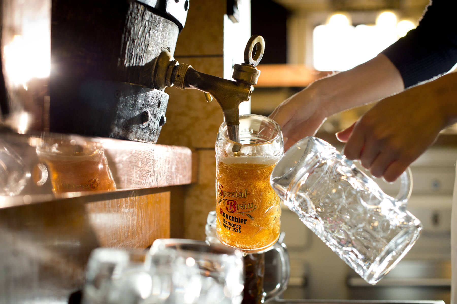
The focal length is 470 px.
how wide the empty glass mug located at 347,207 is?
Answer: 125 mm wide.
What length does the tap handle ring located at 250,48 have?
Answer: 37 mm.
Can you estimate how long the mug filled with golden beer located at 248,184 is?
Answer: close to 161 mm
